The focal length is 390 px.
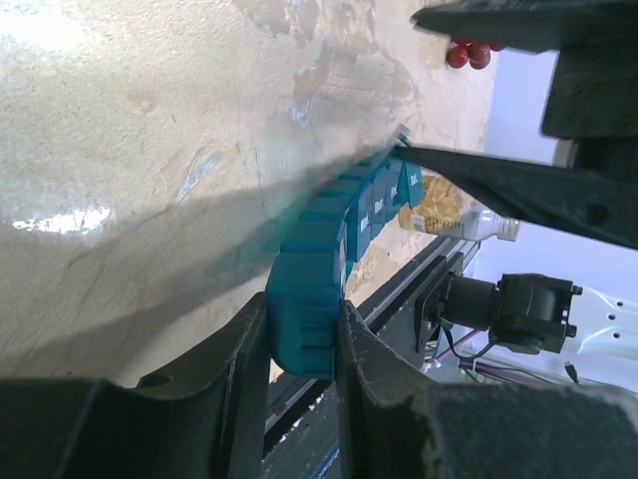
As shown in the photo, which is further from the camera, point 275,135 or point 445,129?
point 445,129

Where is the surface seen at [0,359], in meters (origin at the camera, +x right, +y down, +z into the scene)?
(-0.083, 0.030, 0.098)

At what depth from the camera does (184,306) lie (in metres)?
0.149

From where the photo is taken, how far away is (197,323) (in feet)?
0.512

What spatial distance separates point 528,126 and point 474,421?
2.441 feet

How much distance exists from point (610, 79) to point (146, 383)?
19.7 centimetres

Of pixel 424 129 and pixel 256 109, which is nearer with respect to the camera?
pixel 256 109

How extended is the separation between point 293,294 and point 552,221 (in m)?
0.123

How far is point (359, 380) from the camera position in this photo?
0.073 metres

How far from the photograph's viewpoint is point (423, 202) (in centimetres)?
32.6

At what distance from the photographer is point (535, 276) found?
0.445 m

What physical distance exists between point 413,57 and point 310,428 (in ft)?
0.931

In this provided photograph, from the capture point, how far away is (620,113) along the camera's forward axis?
153 millimetres

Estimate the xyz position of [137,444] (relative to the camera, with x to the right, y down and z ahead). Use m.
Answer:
(-0.021, 0.022, 0.043)

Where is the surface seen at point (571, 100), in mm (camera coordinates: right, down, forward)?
(111, -64, 173)

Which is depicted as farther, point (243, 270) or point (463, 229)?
point (463, 229)

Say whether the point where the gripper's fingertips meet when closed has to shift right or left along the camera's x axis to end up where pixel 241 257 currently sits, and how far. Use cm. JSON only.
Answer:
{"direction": "left", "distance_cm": 2.9}

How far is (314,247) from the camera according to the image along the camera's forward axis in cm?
14.5

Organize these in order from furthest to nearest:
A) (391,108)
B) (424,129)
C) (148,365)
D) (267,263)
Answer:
(424,129)
(391,108)
(267,263)
(148,365)

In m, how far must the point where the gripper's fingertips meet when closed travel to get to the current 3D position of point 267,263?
0.047

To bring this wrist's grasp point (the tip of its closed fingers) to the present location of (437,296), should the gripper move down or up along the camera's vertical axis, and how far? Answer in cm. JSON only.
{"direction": "down", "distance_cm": 4.2}

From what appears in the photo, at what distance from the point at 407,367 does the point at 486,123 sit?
2.109 ft

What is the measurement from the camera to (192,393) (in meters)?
0.061

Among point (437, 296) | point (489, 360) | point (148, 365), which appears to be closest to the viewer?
point (148, 365)

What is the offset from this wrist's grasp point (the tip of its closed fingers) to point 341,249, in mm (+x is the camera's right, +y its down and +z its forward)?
(14, -22, 5)

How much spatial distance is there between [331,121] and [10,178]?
155 millimetres

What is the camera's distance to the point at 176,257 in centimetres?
14.1
